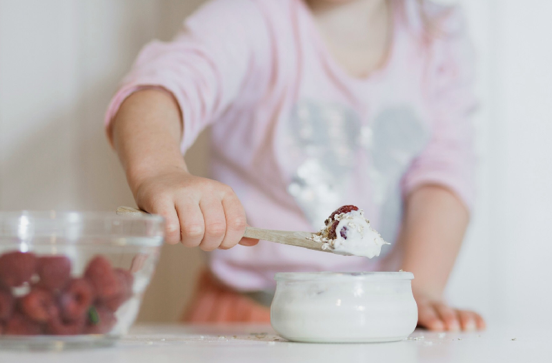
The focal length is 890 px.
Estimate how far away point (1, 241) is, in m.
0.464
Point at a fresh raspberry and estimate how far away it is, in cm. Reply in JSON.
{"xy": [102, 277], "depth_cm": 46.4}
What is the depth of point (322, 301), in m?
0.530
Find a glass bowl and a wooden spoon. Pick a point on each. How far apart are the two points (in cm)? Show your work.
Glass bowl: pixel (343, 306), depth: about 52.7 cm
Wooden spoon: pixel (257, 233), depth: about 57.4 cm
Offset in the image plane: about 6.6 cm
Depth offset = 57.4 - 52.7 = 4.7 cm
Straight-line distance = sqrt(offset in the image plane^2 + depth offset^2) = sqrt(6.6^2 + 4.7^2) = 8.1 cm
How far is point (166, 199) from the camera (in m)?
0.562
